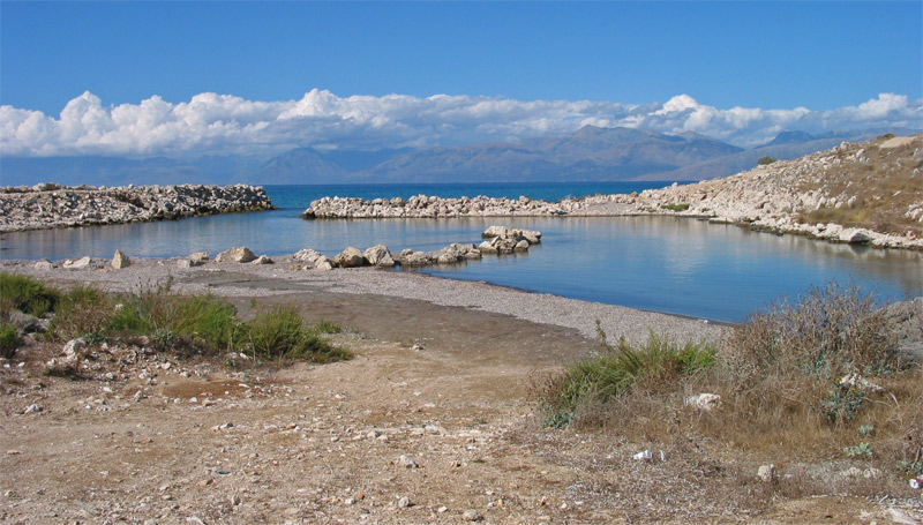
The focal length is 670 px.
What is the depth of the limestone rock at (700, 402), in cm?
624.6
